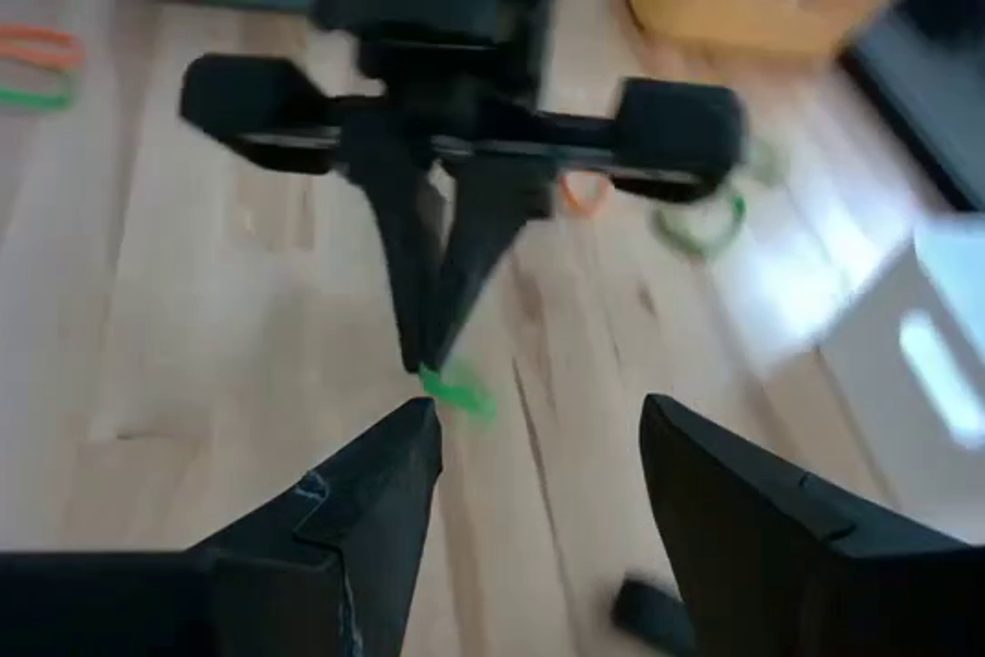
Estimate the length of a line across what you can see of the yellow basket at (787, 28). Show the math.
Physical size ≈ 16.7 cm
Edges: (648, 30), (853, 30)
Size in pixels = 853 − 648 = 205 px
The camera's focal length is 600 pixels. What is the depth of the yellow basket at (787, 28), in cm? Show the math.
Depth = focal length × physical size ÷ size in pixels = 600 × 16.7 ÷ 205 = 48.9 cm
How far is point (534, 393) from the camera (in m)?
0.277
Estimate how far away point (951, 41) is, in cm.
261.7
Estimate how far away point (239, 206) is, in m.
0.300
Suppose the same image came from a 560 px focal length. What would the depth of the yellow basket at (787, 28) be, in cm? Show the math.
Depth = focal length × physical size ÷ size in pixels = 560 × 16.7 ÷ 205 = 45.6 cm
